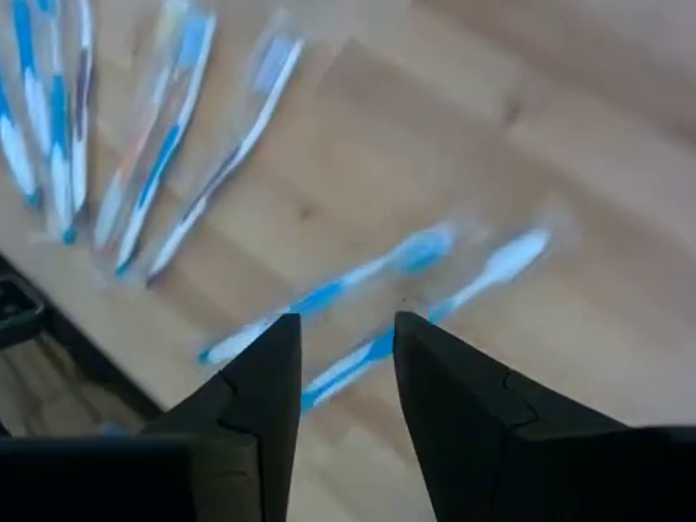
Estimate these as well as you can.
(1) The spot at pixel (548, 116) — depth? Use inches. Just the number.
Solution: 9.6
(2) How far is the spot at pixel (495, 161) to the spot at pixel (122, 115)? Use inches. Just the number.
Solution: 9.5
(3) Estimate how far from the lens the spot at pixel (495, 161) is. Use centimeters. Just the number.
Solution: 25.5
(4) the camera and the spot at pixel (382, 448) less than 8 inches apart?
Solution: No
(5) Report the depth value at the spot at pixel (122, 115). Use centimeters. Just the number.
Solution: 30.7
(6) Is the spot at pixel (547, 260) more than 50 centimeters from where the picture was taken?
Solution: No
